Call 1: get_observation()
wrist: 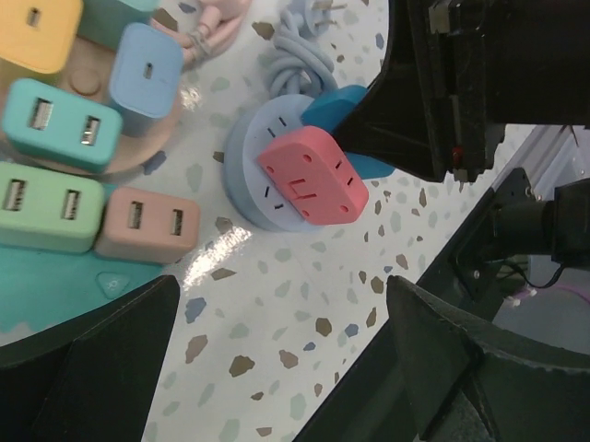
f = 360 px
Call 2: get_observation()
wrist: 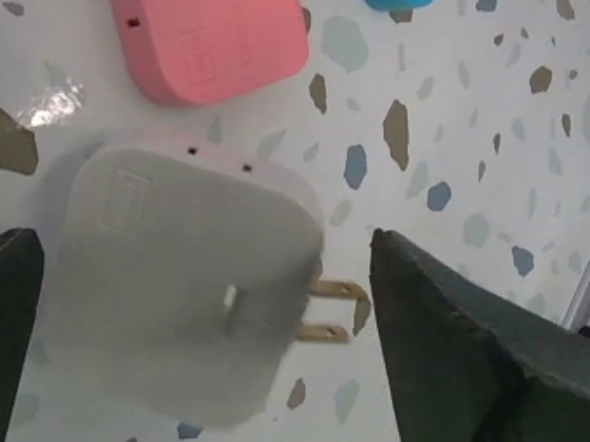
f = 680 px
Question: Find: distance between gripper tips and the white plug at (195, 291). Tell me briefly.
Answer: 1.1 cm away.

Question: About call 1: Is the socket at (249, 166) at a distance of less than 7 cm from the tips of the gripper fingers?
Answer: no

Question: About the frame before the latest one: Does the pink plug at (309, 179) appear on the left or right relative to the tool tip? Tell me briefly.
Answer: Right!

